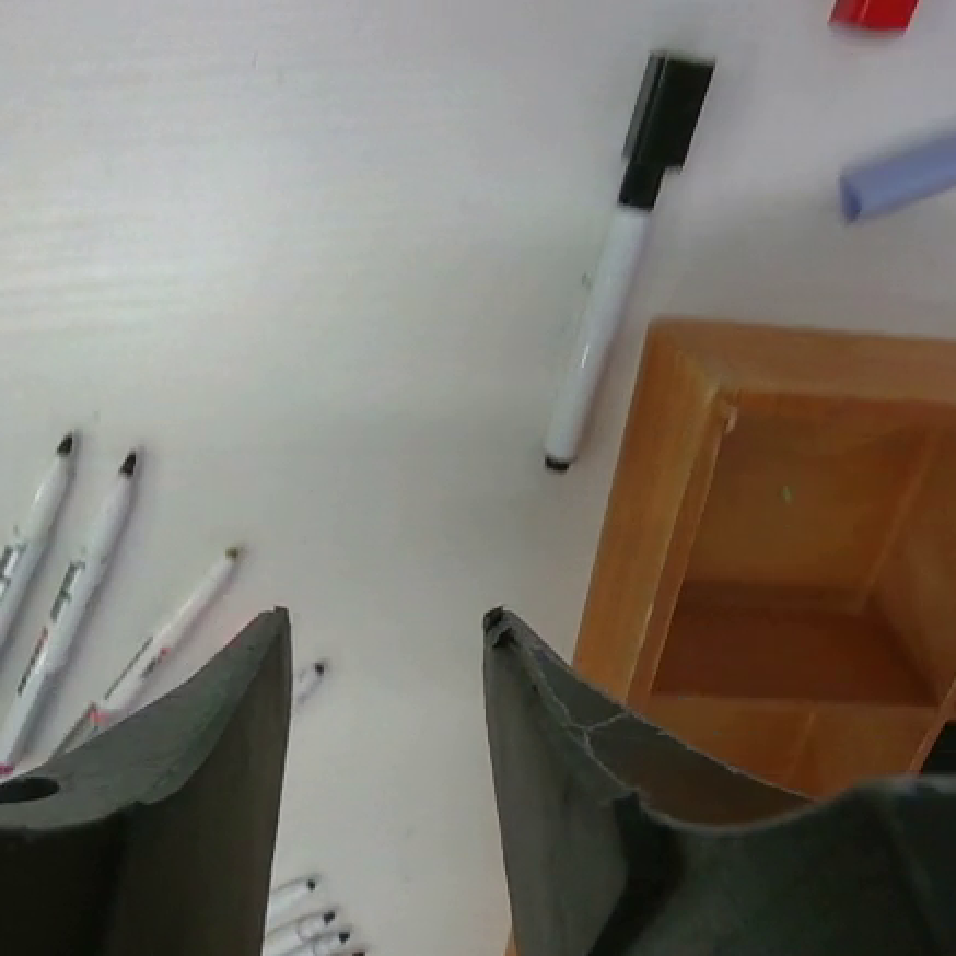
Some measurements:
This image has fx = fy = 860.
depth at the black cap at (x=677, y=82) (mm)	185
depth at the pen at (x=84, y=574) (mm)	252
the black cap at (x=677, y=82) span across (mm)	14
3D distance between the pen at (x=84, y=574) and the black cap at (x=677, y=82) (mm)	201
